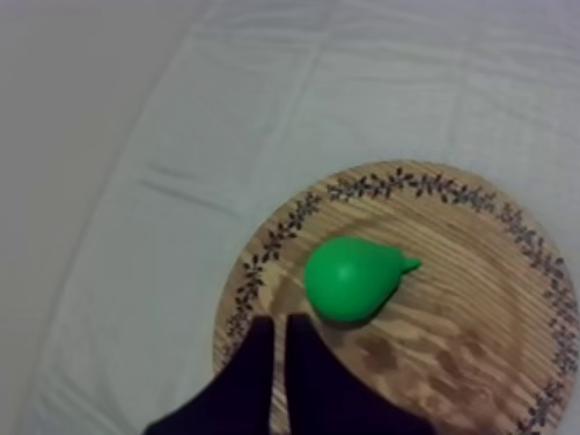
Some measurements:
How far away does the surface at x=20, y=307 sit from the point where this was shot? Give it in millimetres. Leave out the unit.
488
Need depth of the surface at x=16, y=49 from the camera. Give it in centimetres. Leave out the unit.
43.6
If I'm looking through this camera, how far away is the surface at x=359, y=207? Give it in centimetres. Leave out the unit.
41.8
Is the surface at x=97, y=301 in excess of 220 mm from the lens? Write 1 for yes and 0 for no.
1
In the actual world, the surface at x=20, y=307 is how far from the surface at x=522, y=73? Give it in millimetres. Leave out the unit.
648
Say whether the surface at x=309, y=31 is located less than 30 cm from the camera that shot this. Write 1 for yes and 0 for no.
0
